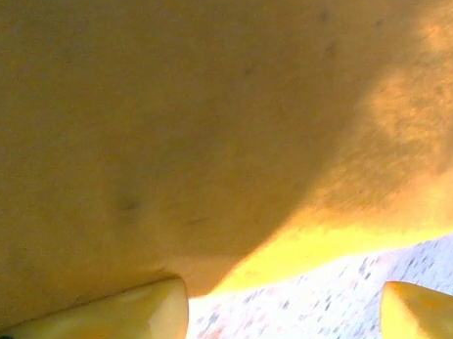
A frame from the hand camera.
I can touch the cloth near [239, 94] with my fingertips by moving 9 millimeters to the left, 49 millimeters up and 9 millimeters forward.
